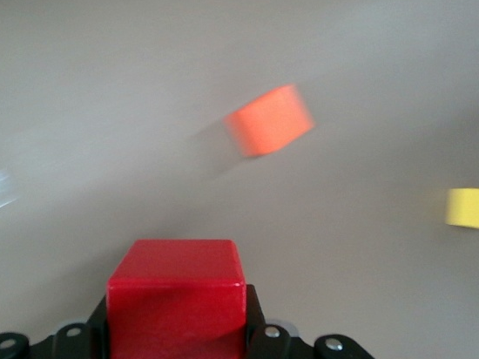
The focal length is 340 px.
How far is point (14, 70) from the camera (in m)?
0.301
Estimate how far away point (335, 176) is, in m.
0.400
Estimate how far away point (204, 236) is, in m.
0.353
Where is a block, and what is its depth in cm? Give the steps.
Location: (178, 291)
Edges: (107, 309), (245, 309)
Span in pixels = 245 - 107 = 138 px
Actual span ≈ 4.9 cm
Depth = focal length × actual span / span in pixels = 340 × 4.9 / 138 = 12.1 cm
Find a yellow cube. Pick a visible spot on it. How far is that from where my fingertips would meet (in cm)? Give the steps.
Where the fingertips would meet: pixel (181, 301), depth ≈ 16.4 cm
Yellow cube: pixel (462, 209), depth ≈ 44.6 cm
Ahead = object depth - fingertip depth = 44.6 - 16.4 = 28.2 cm
Right of the fingertips ≈ 35.7 cm
Down from the fingertips ≈ -1.4 cm
Distance = √(ahead² + right² + down²) = √(28.2² + 35.7² + (-1.4)²) = 45.5 cm
